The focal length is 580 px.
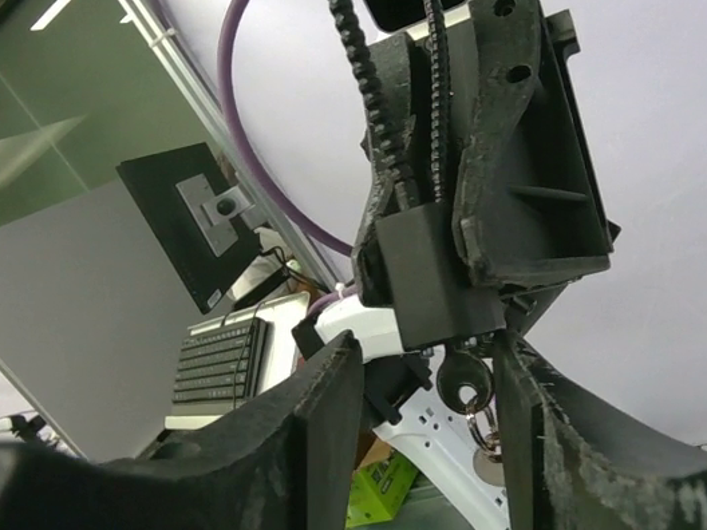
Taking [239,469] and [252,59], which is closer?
[239,469]

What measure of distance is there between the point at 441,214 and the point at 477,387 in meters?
0.042

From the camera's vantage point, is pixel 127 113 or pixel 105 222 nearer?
pixel 105 222

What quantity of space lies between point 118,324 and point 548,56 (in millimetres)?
2390

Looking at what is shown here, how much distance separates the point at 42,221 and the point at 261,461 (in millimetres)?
2510

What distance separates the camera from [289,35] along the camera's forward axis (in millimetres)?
736

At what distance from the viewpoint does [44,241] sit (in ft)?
7.497

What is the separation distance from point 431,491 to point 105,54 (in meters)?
2.560

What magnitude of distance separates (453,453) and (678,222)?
388 mm

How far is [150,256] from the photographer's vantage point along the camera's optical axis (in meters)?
2.536

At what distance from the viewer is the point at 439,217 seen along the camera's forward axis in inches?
4.98

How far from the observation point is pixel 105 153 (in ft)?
9.934

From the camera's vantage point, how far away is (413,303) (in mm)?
125

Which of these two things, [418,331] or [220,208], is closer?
[418,331]

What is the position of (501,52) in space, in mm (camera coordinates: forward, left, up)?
(177, -47, 67)

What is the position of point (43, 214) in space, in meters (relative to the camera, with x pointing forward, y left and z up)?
(2.320, 1.144, 0.188)

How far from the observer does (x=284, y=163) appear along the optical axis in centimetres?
82.6

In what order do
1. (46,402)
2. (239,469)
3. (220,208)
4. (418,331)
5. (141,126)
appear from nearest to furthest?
(239,469) < (418,331) < (220,208) < (46,402) < (141,126)

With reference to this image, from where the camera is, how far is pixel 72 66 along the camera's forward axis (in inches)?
112.83

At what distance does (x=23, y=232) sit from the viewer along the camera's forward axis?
225.1cm

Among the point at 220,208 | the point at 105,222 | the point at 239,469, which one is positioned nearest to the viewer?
the point at 239,469

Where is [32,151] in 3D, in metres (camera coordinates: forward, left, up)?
(3.226, 1.643, 0.587)

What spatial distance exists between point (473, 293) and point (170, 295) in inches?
99.94
